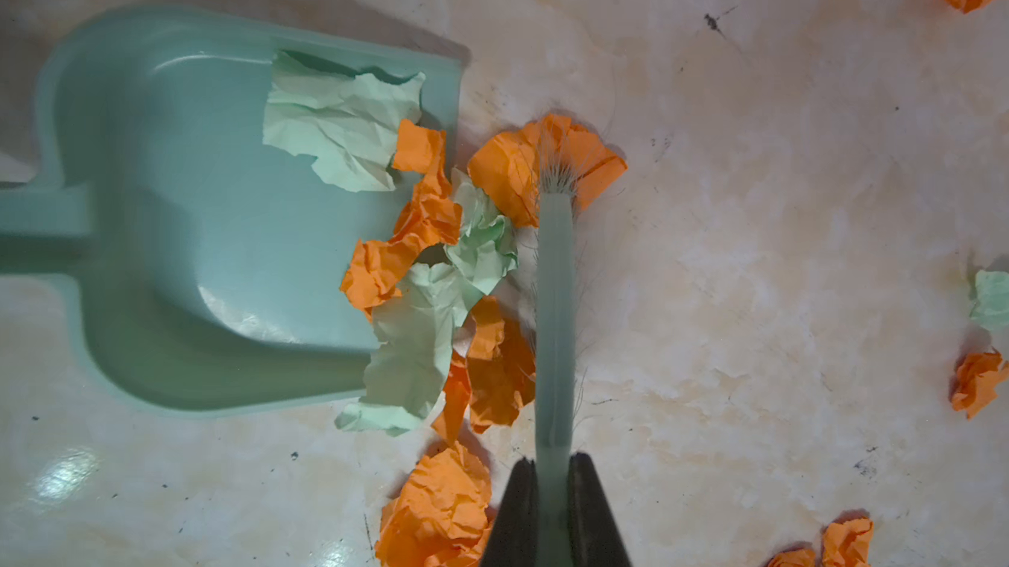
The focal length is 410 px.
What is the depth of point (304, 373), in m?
0.188
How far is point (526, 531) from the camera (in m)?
0.071
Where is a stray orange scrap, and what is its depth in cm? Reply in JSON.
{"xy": [985, 369], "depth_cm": 28.2}
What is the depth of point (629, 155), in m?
0.206
